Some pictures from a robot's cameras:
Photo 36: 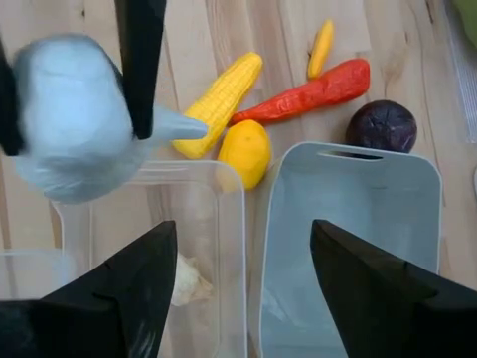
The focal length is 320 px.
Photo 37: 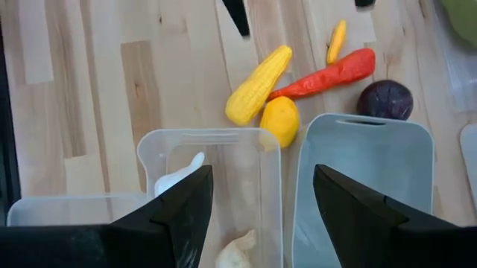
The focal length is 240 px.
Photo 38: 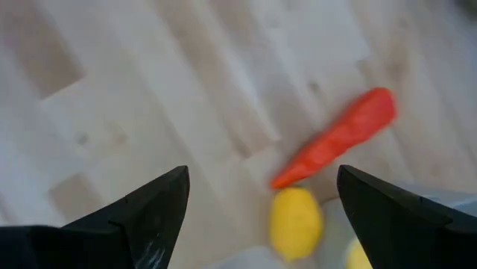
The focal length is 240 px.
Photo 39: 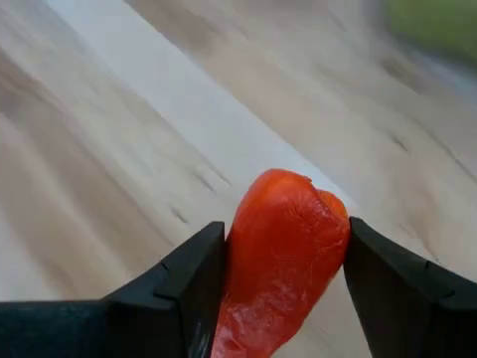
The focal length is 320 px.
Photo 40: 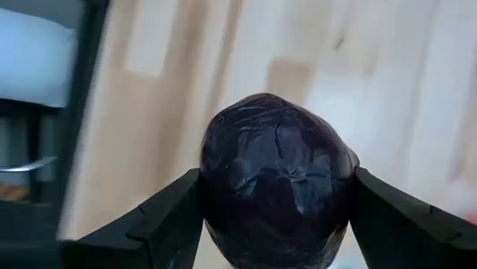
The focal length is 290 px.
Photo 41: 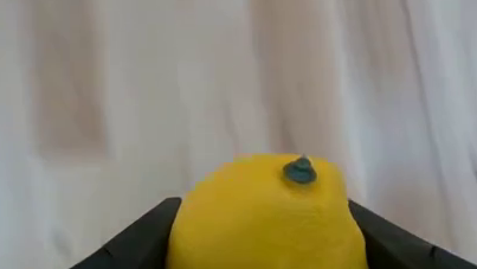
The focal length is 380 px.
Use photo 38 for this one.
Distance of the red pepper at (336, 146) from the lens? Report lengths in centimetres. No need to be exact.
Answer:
22cm.
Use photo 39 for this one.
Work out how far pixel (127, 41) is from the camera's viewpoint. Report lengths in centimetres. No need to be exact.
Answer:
25cm.
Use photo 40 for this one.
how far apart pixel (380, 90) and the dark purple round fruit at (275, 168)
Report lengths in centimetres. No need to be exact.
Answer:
20cm.
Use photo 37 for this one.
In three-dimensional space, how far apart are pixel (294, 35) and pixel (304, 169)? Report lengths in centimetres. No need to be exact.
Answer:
19cm.
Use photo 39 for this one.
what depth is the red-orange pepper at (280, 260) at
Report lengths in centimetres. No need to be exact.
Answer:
9cm.
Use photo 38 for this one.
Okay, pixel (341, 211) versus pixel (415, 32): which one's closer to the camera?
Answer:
Pixel (341, 211).
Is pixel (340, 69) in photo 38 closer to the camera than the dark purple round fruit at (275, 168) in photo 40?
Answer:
No.
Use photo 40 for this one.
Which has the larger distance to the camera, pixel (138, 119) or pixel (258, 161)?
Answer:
Pixel (138, 119).
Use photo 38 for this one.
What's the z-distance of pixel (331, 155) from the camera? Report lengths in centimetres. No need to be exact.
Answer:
23cm.
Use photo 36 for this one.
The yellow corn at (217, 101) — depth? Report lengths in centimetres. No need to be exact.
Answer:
29cm.
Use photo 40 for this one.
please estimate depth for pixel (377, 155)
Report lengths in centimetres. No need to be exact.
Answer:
25cm.
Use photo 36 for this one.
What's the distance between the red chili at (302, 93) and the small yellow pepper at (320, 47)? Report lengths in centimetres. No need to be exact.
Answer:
6cm.
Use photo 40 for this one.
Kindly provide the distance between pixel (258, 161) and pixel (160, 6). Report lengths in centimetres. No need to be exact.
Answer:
21cm.
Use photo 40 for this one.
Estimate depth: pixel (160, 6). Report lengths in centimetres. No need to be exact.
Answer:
25cm.
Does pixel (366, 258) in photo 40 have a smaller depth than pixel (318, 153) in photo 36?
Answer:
Yes.
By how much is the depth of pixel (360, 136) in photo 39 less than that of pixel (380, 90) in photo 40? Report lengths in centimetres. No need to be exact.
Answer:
5cm.
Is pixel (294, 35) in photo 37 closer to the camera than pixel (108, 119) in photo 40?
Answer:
No.
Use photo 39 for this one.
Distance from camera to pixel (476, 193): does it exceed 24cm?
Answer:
No.
